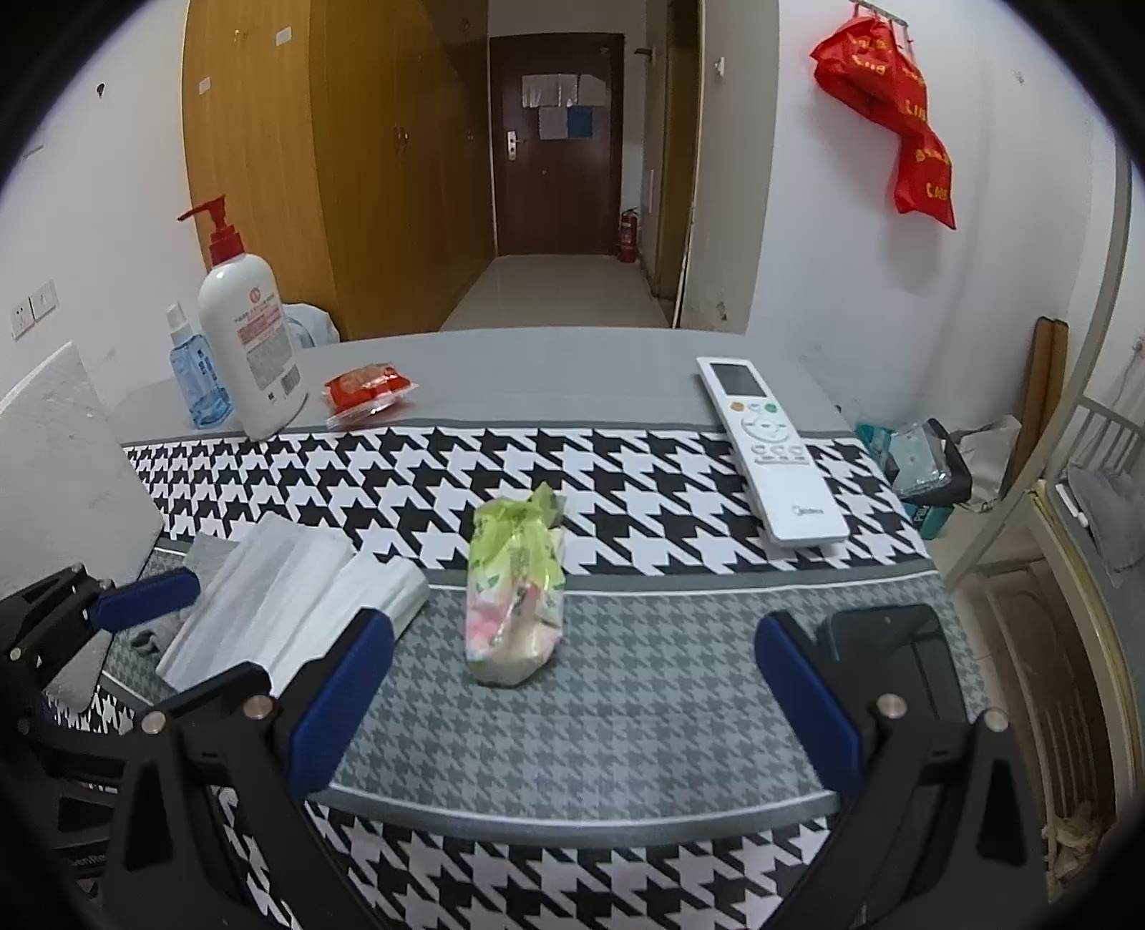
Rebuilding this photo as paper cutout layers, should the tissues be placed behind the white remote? No.
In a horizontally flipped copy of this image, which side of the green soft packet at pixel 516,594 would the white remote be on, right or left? Left.
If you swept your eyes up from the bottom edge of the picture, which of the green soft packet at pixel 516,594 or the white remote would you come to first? The green soft packet.
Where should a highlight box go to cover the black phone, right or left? Right.
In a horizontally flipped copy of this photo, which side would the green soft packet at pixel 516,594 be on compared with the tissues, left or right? Left.
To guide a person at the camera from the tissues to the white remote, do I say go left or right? Right.
